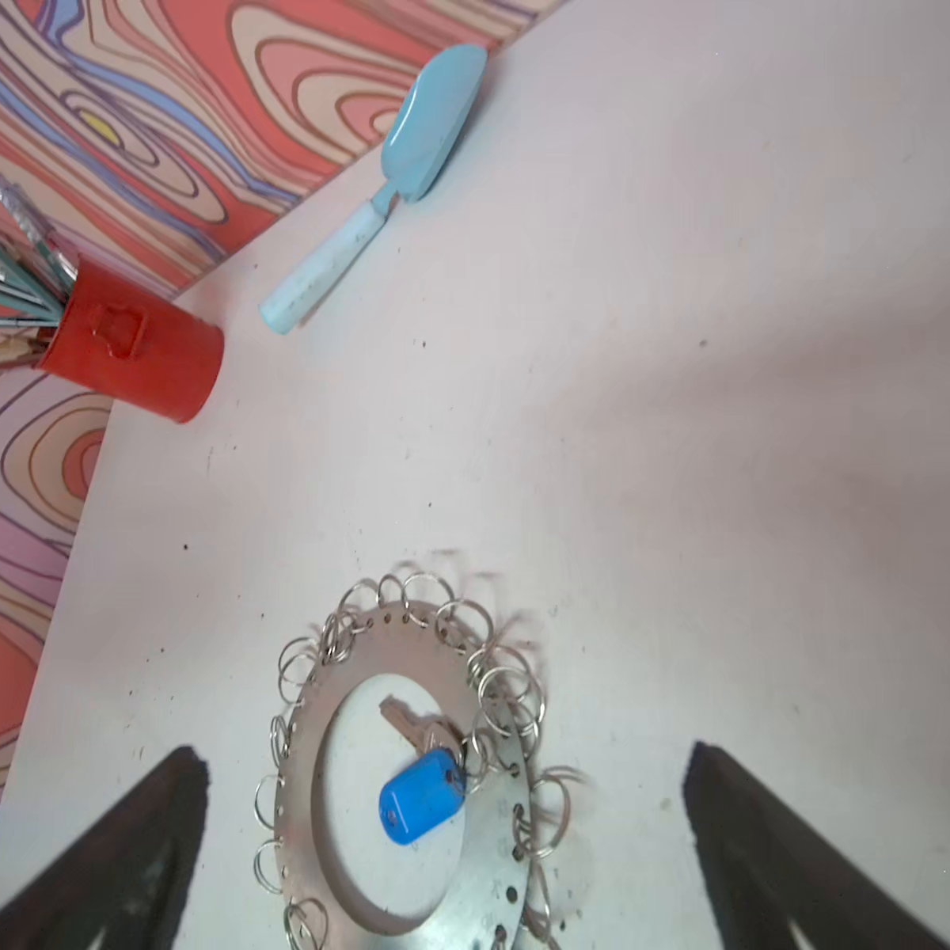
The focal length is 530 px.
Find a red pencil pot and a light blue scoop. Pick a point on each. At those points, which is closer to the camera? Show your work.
Red pencil pot: pixel (130, 344), depth ≈ 41.8 cm
Light blue scoop: pixel (431, 120), depth ≈ 31.8 cm
Comparison: 31.8 < 41.8
Answer: light blue scoop
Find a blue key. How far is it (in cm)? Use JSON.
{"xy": [425, 793], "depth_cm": 20.1}
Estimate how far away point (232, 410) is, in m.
0.426
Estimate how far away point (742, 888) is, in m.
0.080
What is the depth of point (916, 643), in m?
0.129
